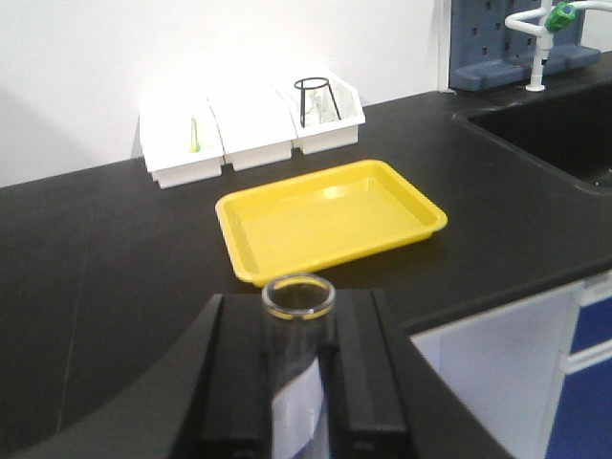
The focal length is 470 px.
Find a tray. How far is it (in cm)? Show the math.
Pixel: (330, 217)
Opposite edges: (227, 245), (418, 190)
Size in pixels = sqrt((418 - 227)**2 + (245 - 190)**2) = 199 px
Physical size ~ 33.0 cm
Distance = focal length * physical size / size in pixels = 470 * 33.0 / 199 = 77.9 cm
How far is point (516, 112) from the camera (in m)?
1.141
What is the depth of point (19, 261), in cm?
82.3
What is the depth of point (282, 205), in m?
0.870
